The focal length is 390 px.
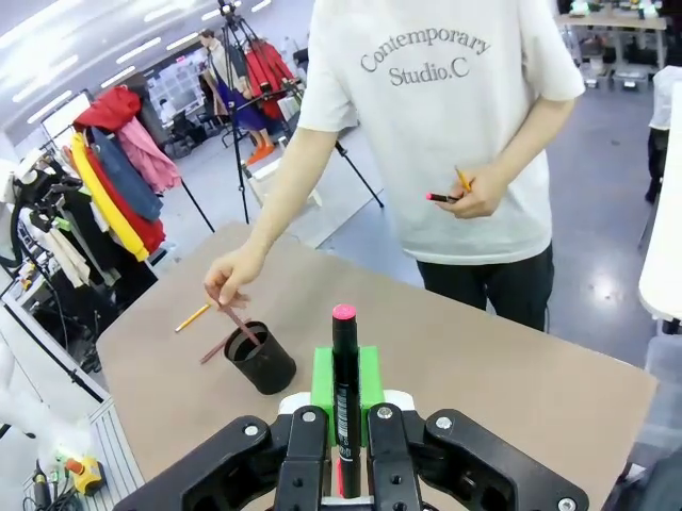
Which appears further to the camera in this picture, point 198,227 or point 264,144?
point 264,144

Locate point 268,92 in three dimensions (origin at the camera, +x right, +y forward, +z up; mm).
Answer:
(-875, 4206, 2062)

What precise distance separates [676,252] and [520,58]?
0.418m

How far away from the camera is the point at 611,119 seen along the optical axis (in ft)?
8.222

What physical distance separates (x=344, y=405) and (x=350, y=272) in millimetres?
659

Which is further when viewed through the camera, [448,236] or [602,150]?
[602,150]

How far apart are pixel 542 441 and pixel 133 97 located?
89.39 inches

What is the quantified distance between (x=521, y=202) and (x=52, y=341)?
7.867 feet

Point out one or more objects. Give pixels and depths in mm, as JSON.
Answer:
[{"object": "pink-tipped pen", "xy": [343, 335], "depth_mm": 134}, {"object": "pink-capped pen", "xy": [343, 373], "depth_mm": 138}]

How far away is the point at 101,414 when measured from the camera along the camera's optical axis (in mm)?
951

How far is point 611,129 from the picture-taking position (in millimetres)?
2418

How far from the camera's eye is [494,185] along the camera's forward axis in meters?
0.569

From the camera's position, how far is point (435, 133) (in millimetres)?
599

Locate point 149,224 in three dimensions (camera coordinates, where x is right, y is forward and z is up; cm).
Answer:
(-104.6, 192.5, 23.2)

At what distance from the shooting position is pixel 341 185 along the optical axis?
3296 millimetres

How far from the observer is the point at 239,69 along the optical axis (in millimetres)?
4076

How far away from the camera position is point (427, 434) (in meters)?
0.097

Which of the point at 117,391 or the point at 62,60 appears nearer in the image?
the point at 117,391
